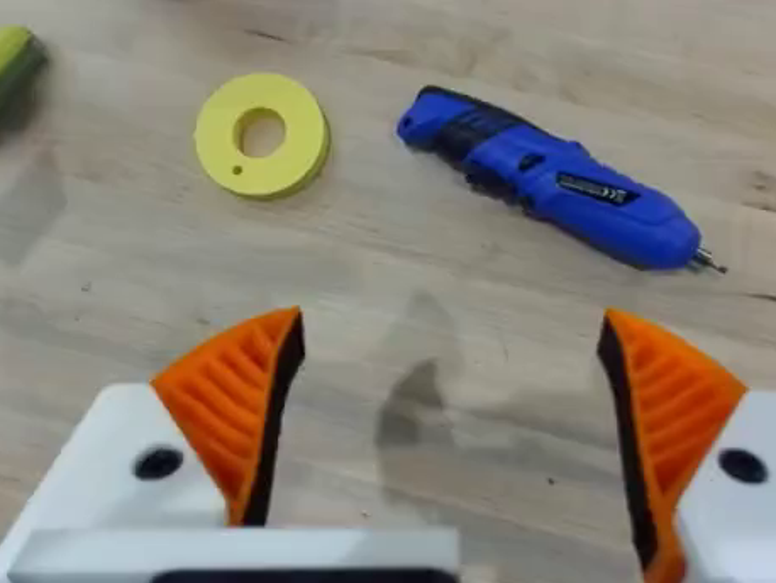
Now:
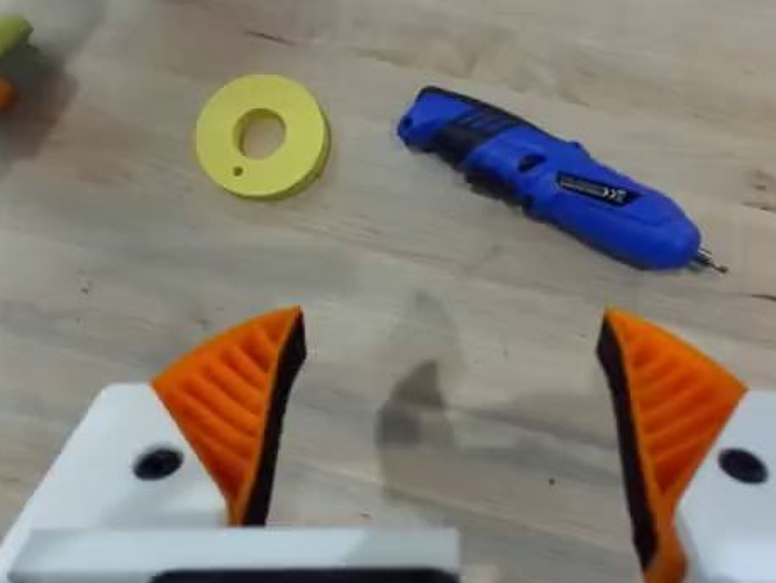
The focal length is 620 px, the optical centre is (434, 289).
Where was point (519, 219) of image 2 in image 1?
[519, 218]
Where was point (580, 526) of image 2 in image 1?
[579, 526]
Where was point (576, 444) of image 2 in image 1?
[576, 444]
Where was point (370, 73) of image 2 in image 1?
[370, 72]
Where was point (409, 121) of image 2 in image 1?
[408, 120]
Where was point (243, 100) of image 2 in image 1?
[242, 99]
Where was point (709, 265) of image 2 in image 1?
[709, 265]
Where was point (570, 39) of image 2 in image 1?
[570, 39]
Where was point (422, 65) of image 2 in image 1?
[422, 64]
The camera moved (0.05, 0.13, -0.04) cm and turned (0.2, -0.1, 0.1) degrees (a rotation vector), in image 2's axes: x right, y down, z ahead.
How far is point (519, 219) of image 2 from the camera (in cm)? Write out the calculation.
In image 1: (519, 218)
Lens distortion: small
Without the rotation = (519, 218) rotated by (-0.2, 0.1, -0.1) degrees = (520, 220)
Parallax in x = 520 − 519 = 1 px, too small to triangulate
Depth by eye ≈ 42.6 cm
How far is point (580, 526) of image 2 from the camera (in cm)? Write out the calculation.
In image 1: (579, 526)
Lens distortion: small
Without the rotation = (579, 526) rotated by (-0.2, 0.1, -0.1) degrees = (581, 528)
Parallax in y = 528 − 526 = 2 px, too small to triangulate
Depth by eye ≈ 39.1 cm
